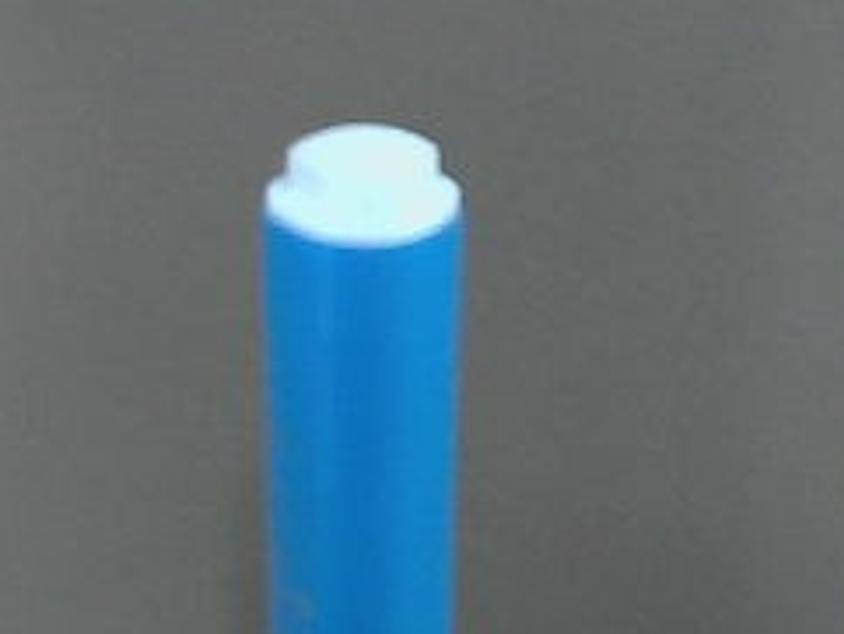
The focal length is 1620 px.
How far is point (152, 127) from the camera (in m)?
0.297
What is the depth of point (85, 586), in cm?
30.1
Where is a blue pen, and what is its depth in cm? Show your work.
Pixel: (362, 208)
Edge pixels: (271, 551), (450, 551)
Size in pixels = 450 - 271 = 179 px
True size ≈ 1.7 cm
Distance = focal length * true size / size in pixels = 1620 * 1.7 / 179 = 15.4 cm
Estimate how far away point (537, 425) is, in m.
0.282
